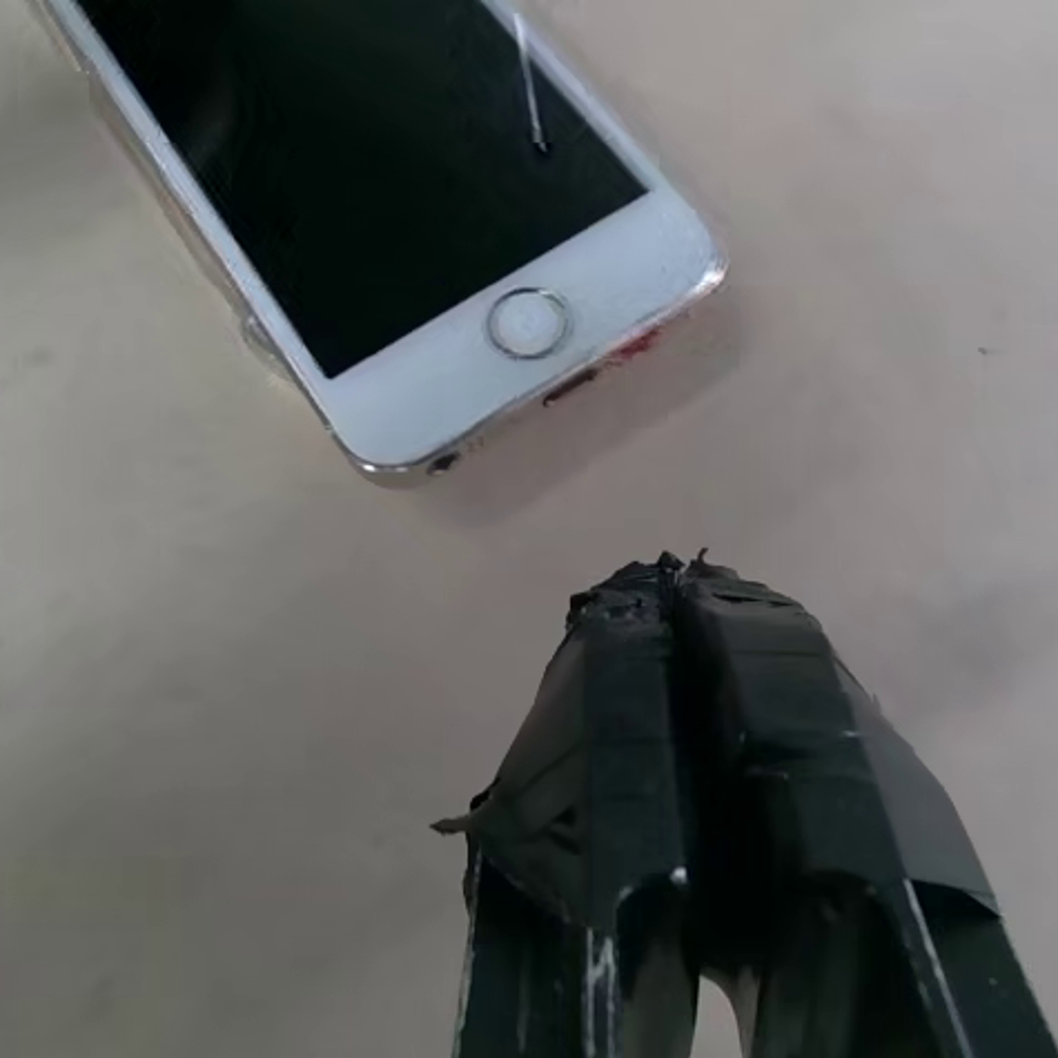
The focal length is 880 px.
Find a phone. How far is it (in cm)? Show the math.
Position in the image: (426, 221)
Edge pixels: (204, 260), (546, 42)
Apparent span = sqrt((546 - 204)^2 + (260 - 42)^2) = 406 px
Physical span: about 6.0 cm
Distance = focal length * physical span / apparent span = 880 * 6.0 / 406 = 13.0 cm
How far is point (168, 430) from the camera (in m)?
0.123
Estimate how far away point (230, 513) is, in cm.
12.0
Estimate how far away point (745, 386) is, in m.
0.126
